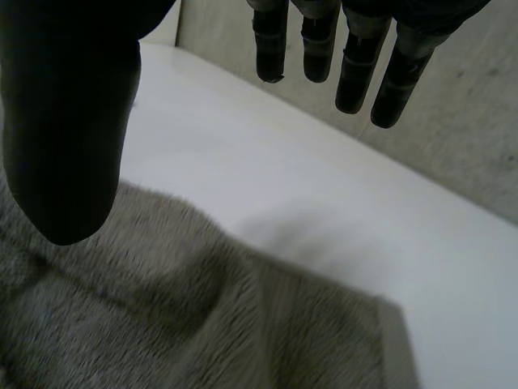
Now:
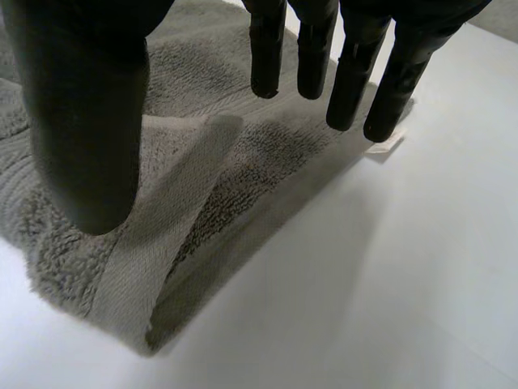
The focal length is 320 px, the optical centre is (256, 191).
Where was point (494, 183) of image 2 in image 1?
out of view
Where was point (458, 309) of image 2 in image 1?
out of view
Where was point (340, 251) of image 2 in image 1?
out of view
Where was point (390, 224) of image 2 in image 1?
out of view
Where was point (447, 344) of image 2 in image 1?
out of view
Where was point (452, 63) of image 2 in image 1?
out of view
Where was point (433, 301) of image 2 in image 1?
out of view
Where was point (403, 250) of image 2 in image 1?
out of view
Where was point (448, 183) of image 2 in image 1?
out of view
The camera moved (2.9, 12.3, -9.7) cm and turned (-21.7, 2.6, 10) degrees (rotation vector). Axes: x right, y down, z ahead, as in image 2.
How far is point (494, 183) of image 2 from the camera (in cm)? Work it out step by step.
Same point in image 1: out of view, so can't triangulate
Depth by eye: about 24.0 cm
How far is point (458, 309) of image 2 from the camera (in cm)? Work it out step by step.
Same point in image 1: out of view, so can't triangulate
Depth by eye: about 16.5 cm
